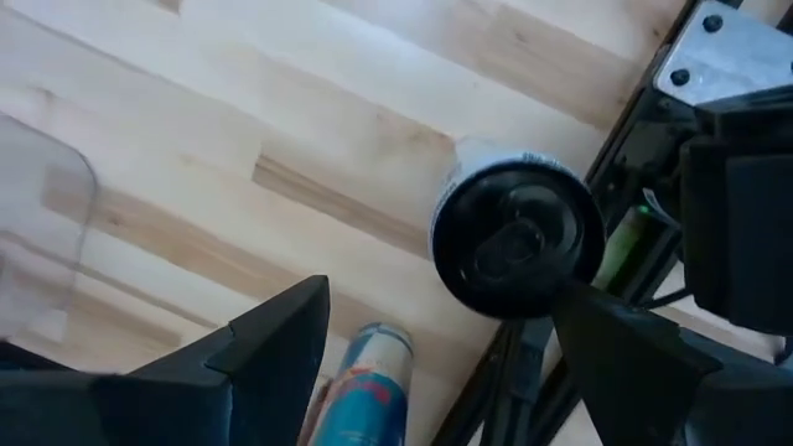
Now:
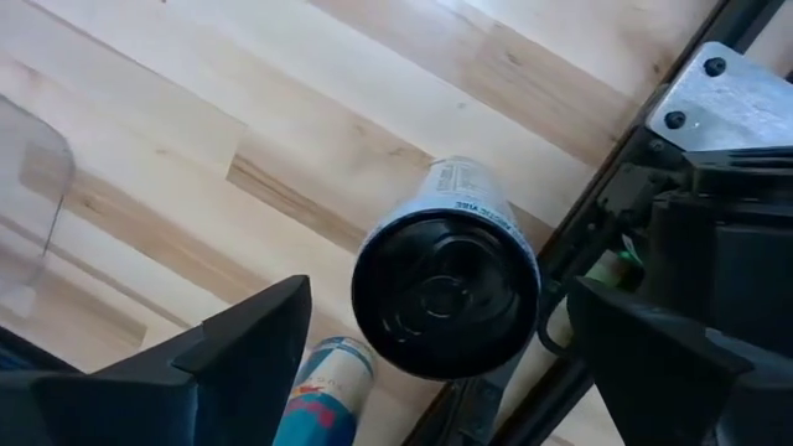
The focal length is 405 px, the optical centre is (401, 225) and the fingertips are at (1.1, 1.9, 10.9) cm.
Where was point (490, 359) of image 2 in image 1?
[561, 294]
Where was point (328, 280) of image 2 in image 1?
[361, 268]
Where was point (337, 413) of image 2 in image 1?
[391, 390]
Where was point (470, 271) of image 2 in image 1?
[540, 216]
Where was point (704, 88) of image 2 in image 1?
[705, 45]
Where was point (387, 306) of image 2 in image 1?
[465, 258]
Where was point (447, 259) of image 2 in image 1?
[519, 207]
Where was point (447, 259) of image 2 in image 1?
[520, 207]
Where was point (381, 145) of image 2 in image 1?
[400, 131]
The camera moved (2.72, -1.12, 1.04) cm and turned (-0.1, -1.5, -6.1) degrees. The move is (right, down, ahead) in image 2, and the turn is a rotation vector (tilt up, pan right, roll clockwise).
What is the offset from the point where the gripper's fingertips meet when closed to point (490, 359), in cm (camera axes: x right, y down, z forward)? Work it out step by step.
Match in image 1: (561, 294)
Lens distortion: small
Corrected for the turn = (561, 294) rotated by (0.1, 1.5, 6.1) degrees = (565, 311)
Parallax in x = 565 - 490 = 75 px
Pixels from centre = 565 - 401 = 164 px
Depth = (focal length * move right - pixels from centre * move ahead) / parallax = (405 * 2.72 - 164 * 1.04) / 75 = (1101.6 - 170.56) / 75 = 931.04 / 75 = 12.4 cm
Right of the camera = (x - centre x) * depth / focal length = (490 - 401) * 12.4 / 405 = 2.7 cm
Down from the camera = (y - centre y) * depth / focal length = (359 - 225) * 12.4 / 405 = 4.1 cm
From the fingertips = (right, down, depth) - fingertips = (2.7, 4.1, 12.4) - (1.1, 1.9, 10.9) = (1.6, 2.2, 1.5) cm
If I closed now, would that point be between the fingertips? no
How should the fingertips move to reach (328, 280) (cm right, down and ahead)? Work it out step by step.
Match in image 1: (361, 268)
Lens distortion: small
Corrected for the turn = (361, 268) rotated by (0.1, 1.5, 6.1) degrees = (367, 263)
Parallax in x = 367 - 328 = 39 px
Pixels from centre = 367 - 401 = -34 px
Depth = (focal length * move right - pixels from centre * move ahead) / parallax = (405 * 2.72 - (-34) * 1.04) / 39 = (1101.6 - (-35.36)) / 39 = 1136.96 / 39 = 29.2 cm
Right of the camera = (x - centre x) * depth / focal length = (328 - 401) * 29.2 / 405 = -5.3 cm
Down from the camera = (y - centre y) * depth / focal length = (280 - 225) * 29.2 / 405 = 4.0 cm
From the fingertips = (right, down, depth) - fingertips = (-5.3, 4.0, 29.2) - (1.1, 1.9, 10.9) = (-6.4, 2.1, 18.3) cm
If I closed now, would that point be between the fingertips? no
